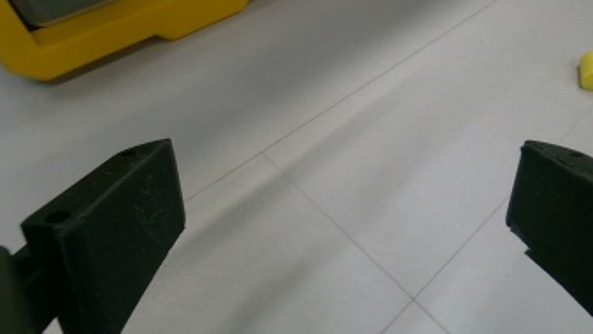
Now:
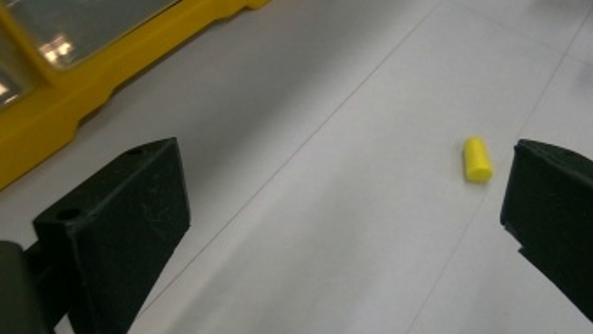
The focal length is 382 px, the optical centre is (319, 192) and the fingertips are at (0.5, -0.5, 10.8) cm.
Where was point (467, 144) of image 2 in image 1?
[583, 58]
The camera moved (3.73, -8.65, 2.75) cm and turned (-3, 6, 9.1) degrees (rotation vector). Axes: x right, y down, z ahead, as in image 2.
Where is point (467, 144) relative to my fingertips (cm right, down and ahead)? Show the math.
Same point in image 1: (583, 58)
Lens distortion: small
Corrected for the turn = (583, 58) rotated by (3, -6, -9.1) degrees = (508, 8)
Shift in y = 8 − 144 = -136 px
Pixels from centre = 8 − 192 = -184 px
Depth = (focal length × move down − pixels from centre × move ahead) ÷ shift = (382 × (-8.65) − (-184) × 2.75) ÷ (-136) = (-3304.3 − (-506)) ÷ (-136) = -2798.3 ÷ (-136) = 20.6 cm
Right of the camera = (x − centre x) × depth ÷ focal length = (467 − 319) × 20.6 ÷ 382 = 8.0 cm
Down from the camera = (y − centre y) × depth ÷ focal length = (144 − 192) × 20.6 ÷ 382 = -2.6 cm
From the fingertips = (right, down, depth) − fingertips = (8.0, -2.6, 20.6) − (0.5, -0.5, 10.8) = (7.5, -2.1, 9.8) cm
Between the fingers? no
